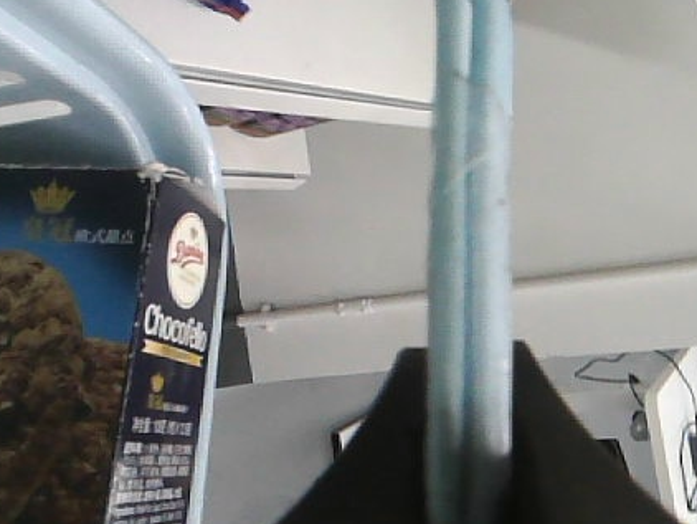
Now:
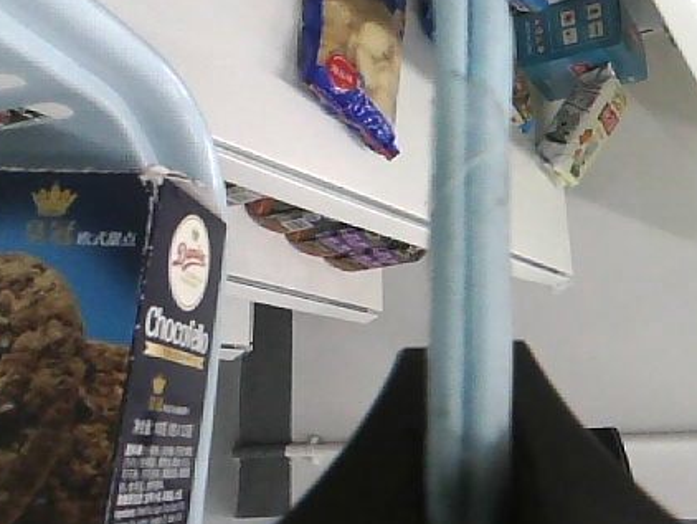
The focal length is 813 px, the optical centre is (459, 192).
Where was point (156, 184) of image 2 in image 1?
moved
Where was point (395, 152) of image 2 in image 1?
[244, 10]
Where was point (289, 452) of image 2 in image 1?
[242, 321]
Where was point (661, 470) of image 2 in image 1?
[621, 306]
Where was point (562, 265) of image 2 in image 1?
hidden
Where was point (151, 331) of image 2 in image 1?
moved
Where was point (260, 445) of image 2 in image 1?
hidden
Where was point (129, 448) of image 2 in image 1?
moved
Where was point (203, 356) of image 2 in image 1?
moved
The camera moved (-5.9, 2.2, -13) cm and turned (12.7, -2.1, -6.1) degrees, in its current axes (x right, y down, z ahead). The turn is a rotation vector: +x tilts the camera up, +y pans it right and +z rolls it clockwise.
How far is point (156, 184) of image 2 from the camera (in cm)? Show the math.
In image 1: it moved, so can't triangulate
Estimated depth: about 20.6 cm
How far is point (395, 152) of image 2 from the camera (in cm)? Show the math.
In image 1: (244, 10)
Lens distortion: small
With the camera's turn undone = (244, 10) rotated by (-12.7, 2.1, 6.1) degrees = (291, 174)
Shift in x = 291 - 395 = -104 px
Pixels from centre = 291 - 459 = -168 px
Depth = (focal length * move right - pixels from centre * move ahead) / shift = (813 * (-5.9) - (-168) * (-13)) / (-104) = (-4796.7 - 2184) / (-104) = -6980.7 / (-104) = 67.1 cm
